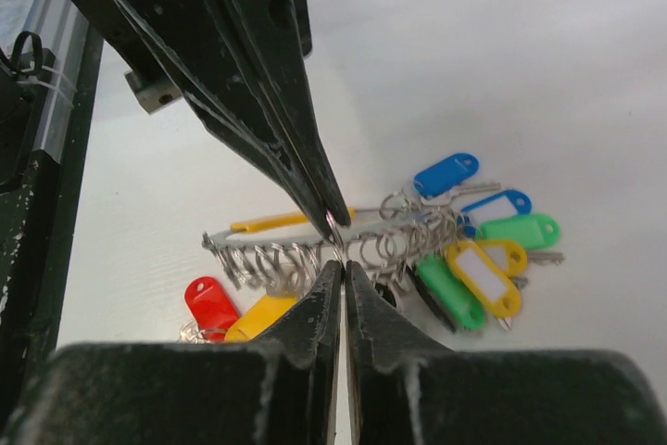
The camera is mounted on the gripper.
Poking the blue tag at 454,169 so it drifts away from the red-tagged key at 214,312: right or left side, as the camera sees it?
left

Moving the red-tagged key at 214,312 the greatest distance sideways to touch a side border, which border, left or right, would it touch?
right

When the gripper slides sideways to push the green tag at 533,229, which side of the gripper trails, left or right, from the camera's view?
left

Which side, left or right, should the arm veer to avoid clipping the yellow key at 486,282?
left

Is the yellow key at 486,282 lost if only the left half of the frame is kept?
yes

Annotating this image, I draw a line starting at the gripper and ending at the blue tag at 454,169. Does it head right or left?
right

